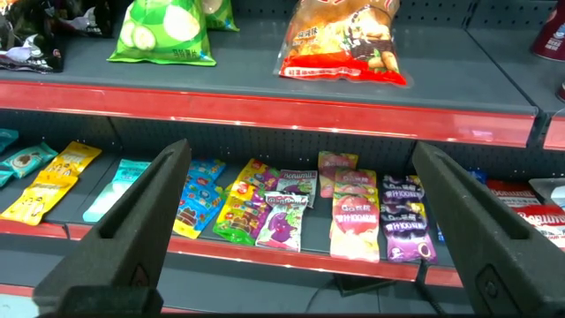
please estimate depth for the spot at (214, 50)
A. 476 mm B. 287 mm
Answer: A
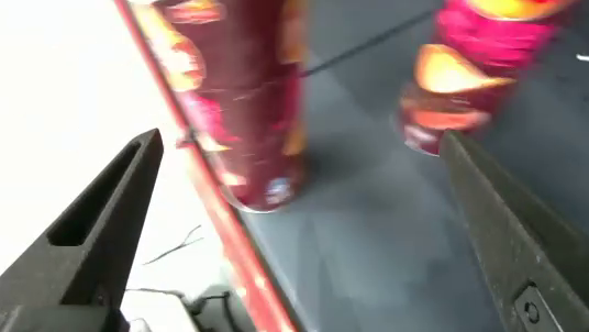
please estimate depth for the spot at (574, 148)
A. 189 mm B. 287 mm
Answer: B
